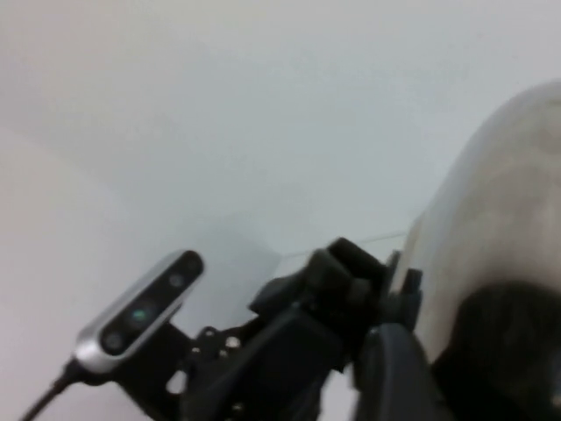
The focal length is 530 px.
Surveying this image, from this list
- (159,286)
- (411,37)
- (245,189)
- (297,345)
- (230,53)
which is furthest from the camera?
(245,189)

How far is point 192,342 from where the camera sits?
280mm

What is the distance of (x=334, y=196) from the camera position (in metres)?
0.862

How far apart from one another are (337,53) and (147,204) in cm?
78.0

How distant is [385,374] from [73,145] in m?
1.151

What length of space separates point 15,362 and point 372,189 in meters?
0.751

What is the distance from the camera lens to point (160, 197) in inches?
47.38

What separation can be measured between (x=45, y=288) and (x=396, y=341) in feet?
3.567

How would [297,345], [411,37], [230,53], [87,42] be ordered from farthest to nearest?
[87,42], [230,53], [411,37], [297,345]

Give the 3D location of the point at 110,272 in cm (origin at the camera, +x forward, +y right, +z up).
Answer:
(113.7, -35.9, -10.7)

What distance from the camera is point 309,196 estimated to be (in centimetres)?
89.5

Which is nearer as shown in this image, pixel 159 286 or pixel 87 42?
pixel 159 286

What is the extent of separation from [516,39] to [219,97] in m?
0.397

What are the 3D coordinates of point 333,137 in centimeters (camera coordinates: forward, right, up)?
(72.2, 7.4, 11.5)

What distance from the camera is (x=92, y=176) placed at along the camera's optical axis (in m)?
1.155

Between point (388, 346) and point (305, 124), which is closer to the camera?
point (388, 346)

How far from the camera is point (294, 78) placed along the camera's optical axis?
2.120 ft

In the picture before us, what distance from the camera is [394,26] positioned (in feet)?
1.701

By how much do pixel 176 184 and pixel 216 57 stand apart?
0.476 m

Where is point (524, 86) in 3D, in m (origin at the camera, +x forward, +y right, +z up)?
(0.514, 0.235, 0.130)

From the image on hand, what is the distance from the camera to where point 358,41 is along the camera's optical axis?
1.819ft

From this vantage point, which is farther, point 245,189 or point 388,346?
point 245,189

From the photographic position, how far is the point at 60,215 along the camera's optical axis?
43.30 inches
